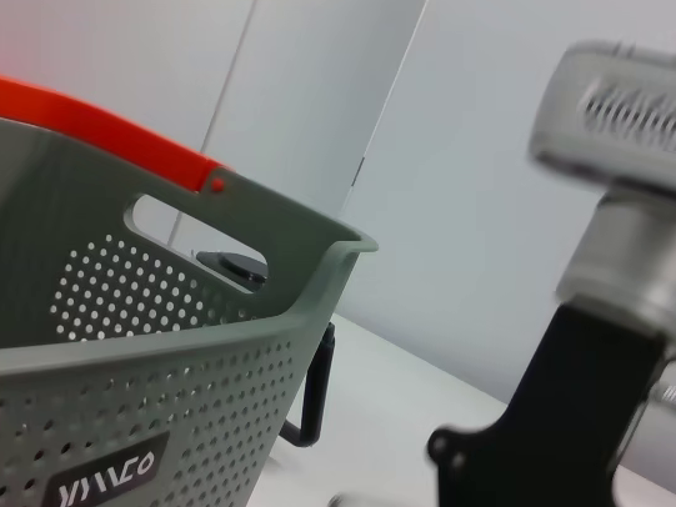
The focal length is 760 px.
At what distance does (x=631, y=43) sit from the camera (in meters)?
0.92

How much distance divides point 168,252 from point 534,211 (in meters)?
0.61

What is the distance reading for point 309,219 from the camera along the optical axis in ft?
1.42

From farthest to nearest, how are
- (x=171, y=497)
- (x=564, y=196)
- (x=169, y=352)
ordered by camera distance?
1. (x=564, y=196)
2. (x=171, y=497)
3. (x=169, y=352)

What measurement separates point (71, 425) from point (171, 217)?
465 mm

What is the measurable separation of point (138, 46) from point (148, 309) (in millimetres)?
215

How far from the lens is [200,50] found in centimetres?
64.2

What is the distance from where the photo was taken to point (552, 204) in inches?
37.92

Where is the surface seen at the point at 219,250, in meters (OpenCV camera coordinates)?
(-0.123, -0.003, 0.782)

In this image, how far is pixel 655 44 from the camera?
0.91 m

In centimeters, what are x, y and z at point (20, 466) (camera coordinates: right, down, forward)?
(-9.4, 6.3, 22.3)

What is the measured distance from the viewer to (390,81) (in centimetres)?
102.9

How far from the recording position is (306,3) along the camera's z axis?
0.77 m

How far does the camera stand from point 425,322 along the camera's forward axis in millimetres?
1033

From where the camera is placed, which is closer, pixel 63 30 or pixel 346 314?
pixel 63 30

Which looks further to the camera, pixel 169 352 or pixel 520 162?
pixel 520 162

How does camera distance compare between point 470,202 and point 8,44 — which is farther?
point 470,202

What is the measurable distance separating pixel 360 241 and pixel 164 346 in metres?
0.16

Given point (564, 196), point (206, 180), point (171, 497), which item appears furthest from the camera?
point (564, 196)

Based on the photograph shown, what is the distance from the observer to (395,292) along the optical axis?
104.7 cm

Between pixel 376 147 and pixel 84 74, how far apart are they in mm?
562

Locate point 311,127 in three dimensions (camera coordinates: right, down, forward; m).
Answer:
(-0.030, -0.145, 0.876)

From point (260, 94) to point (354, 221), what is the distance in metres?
0.35
